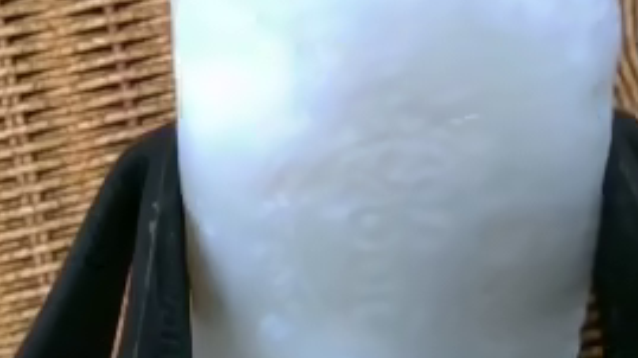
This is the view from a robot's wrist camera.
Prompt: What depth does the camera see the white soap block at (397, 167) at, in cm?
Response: 11

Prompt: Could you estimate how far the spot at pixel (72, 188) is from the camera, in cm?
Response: 20

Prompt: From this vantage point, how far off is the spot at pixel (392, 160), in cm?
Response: 11

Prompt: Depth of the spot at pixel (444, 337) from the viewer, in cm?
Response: 12

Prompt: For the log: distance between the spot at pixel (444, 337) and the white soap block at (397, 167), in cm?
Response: 3

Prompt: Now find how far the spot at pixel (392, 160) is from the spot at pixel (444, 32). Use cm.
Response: 2

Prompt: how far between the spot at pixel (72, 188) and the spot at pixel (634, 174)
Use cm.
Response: 15

